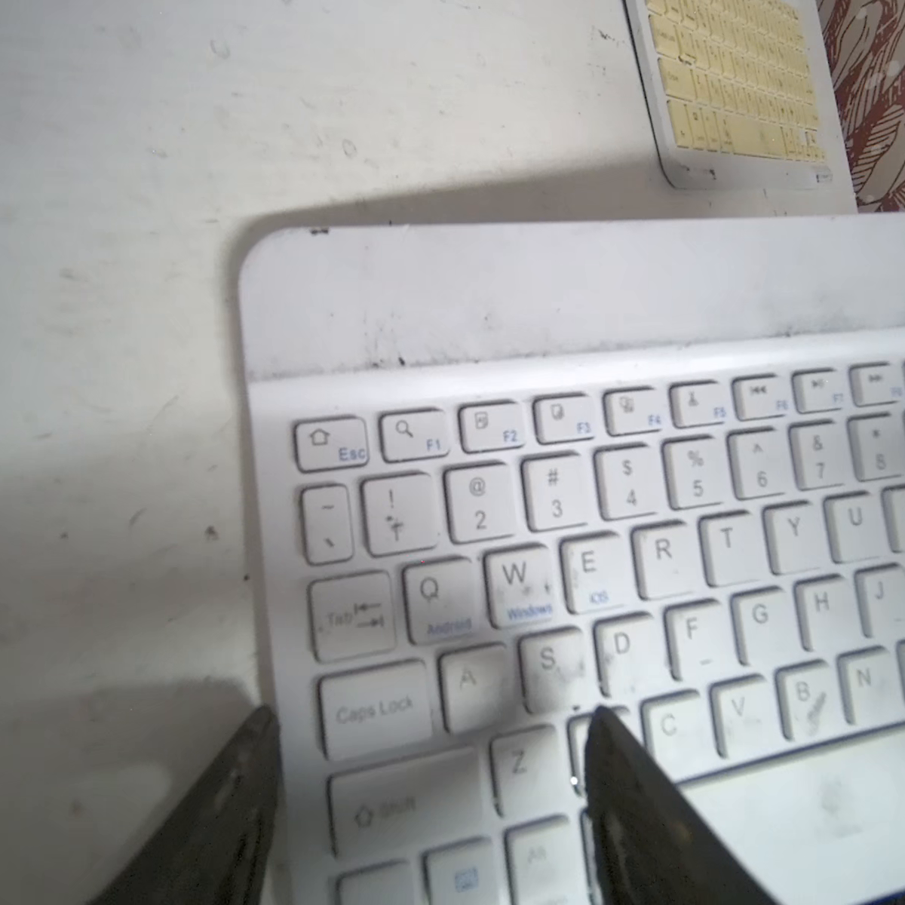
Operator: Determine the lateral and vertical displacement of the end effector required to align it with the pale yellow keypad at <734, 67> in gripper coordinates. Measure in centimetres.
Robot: Go 16.3cm right and 13.4cm up.
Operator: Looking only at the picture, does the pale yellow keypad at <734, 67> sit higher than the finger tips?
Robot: Yes.
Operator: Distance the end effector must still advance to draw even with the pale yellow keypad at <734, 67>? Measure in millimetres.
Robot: The pale yellow keypad at <734, 67>: 261mm.
